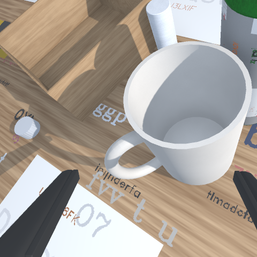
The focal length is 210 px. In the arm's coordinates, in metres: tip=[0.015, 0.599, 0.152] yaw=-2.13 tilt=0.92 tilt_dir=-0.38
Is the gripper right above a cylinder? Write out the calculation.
Cylinder: pixel (161, 22)
Going straight down, the gripper lands at: (186, 203)
Gap right in the picture ≈ -0.011 m
Gap up in the picture ≈ 0.187 m
Picture right, in the arm's axes = (cos(yaw), sin(yaw)) = (cos(-2.13), sin(-2.13)) = (-0.531, -0.848)
Picture up, in the arm's axes = (-sin(yaw), cos(yaw)) = (0.848, -0.531)
Move = gap right × picture right + gap up × picture up = -0.011 × (-0.531, -0.848) + 0.187 × (0.848, -0.531) = (0.164, -0.090) m
Goal = tip + move = (0.015, 0.599) + (0.164, -0.090) = (0.179, 0.509) m
Length of the move = √(0.164² + (-0.090)²) = 0.187 m
Lined up (within 0.02 m)? 0.187 ≥ 0.02, so no
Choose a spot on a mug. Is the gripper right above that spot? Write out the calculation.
Mug: pixel (184, 112)
Going straight down, the gripper lands at: (186, 203)
Gap right in the picture ≈ 0.005 m
Gap up in the picture ≈ 0.089 m
Picture right, in the arm's axes = (cos(yaw), sin(yaw)) = (cos(-2.13), sin(-2.13)) = (-0.531, -0.848)
Picture up, in the arm's axes = (-sin(yaw), cos(yaw)) = (0.848, -0.531)
Move = gap right × picture right + gap up × picture up = 0.005 × (-0.531, -0.848) + 0.089 × (0.848, -0.531) = (0.073, -0.051) m
Goal = tip + move = (0.015, 0.599) + (0.073, -0.051) = (0.088, 0.548) m
Length of the move = √(0.073² + (-0.051)²) = 0.089 m
Lined up (within 0.02 m)? 0.089 ≥ 0.02, so no
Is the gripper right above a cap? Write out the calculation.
Cap: pixel (27, 127)
Going straight down, the gripper lands at: (186, 203)
Gap right in the picture ≈ -0.199 m
Gap up in the picture ≈ 0.095 m
Picture right, in the arm's axes = (cos(yaw), sin(yaw)) = (cos(-2.13), sin(-2.13)) = (-0.531, -0.848)
Picture up, in the arm's axes = (-sin(yaw), cos(yaw)) = (0.848, -0.531)
Move = gap right × picture right + gap up × picture up = -0.199 × (-0.531, -0.848) + 0.095 × (0.848, -0.531) = (0.186, 0.118) m
Goal = tip + move = (0.015, 0.599) + (0.186, 0.118) = (0.201, 0.717) m
Length of the move = √(0.186² + 0.118²) = 0.220 m
Lined up (within 0.02 m)? 0.220 ≥ 0.02, so no
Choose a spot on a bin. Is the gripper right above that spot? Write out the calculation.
Bin: pixel (70, 38)
Going straight down, the gripper lands at: (186, 203)
Gap right in the picture ≈ -0.175 m
Gap up in the picture ≈ 0.260 m
Picture right, in the arm's axes = (cos(yaw), sin(yaw)) = (cos(-2.13), sin(-2.13)) = (-0.531, -0.848)
Picture up, in the arm's axes = (-sin(yaw), cos(yaw)) = (0.848, -0.531)
Move = gap right × picture right + gap up × picture up = -0.175 × (-0.531, -0.848) + 0.260 × (0.848, -0.531) = (0.313, 0.010) m
Goal = tip + move = (0.015, 0.599) + (0.313, 0.010) = (0.328, 0.609) m
Length of the move = √(0.313² + 0.010²) = 0.313 m
Lined up (within 0.02 m)? 0.313 ≥ 0.02, so no
